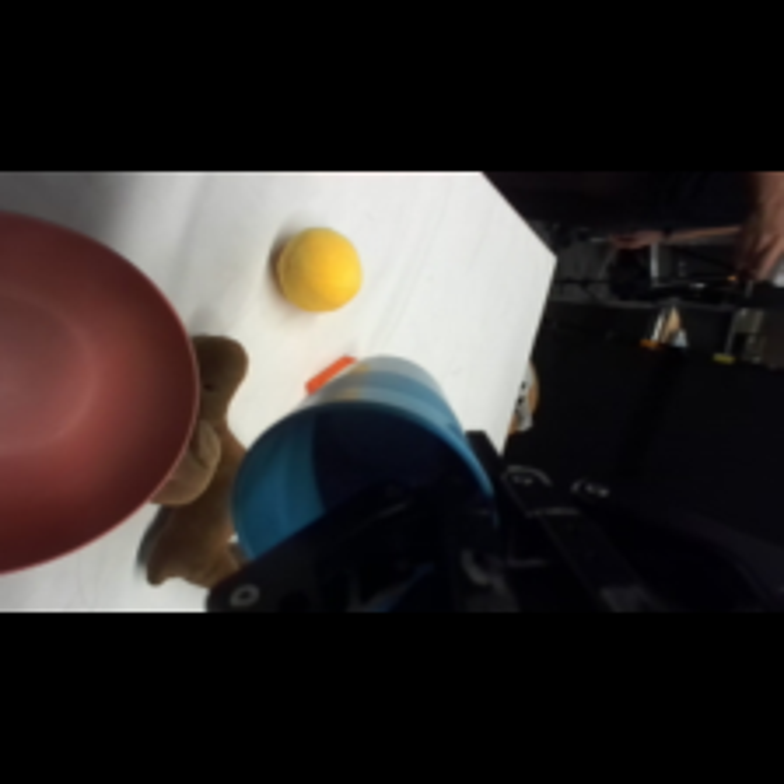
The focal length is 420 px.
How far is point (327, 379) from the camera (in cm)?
41.4
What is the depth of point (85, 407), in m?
0.27
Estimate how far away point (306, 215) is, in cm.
36.0
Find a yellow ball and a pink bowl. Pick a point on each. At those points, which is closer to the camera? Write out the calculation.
Yellow ball: pixel (320, 271), depth: about 32.0 cm
Pink bowl: pixel (99, 386), depth: about 26.7 cm
Depths: 26.7 < 32.0
Closer: pink bowl
